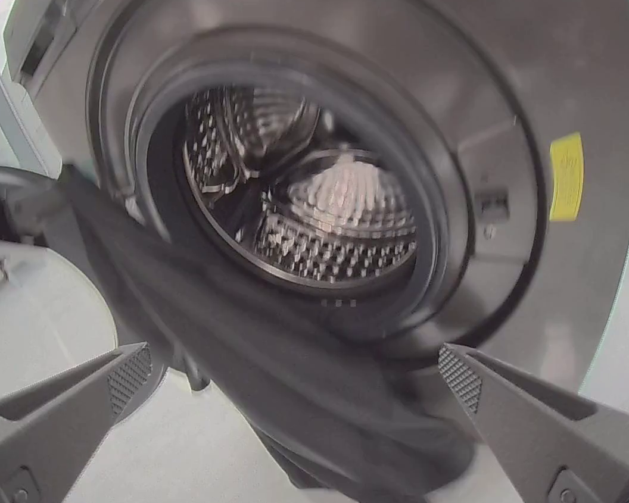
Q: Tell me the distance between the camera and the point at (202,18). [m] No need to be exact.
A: 0.16 meters.
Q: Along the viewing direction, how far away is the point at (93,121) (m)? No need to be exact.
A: 0.27 meters.
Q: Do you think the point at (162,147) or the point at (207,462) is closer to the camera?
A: The point at (162,147).
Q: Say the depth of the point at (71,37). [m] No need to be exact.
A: 0.19 meters.
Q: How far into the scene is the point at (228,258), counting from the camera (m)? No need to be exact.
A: 0.44 meters.
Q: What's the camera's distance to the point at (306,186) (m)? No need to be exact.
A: 0.60 meters.
